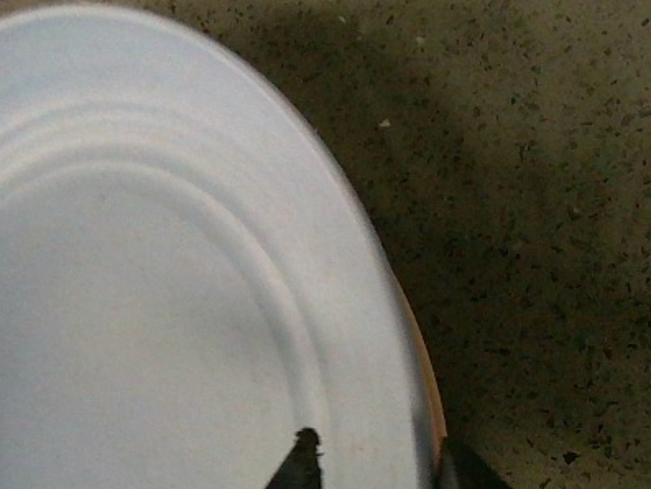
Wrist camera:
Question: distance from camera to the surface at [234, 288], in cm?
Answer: 15.4 cm.

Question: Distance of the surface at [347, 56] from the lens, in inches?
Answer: 7.2 in.

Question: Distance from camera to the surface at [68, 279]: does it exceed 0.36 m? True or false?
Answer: False.

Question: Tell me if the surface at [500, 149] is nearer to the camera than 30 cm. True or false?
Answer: True.

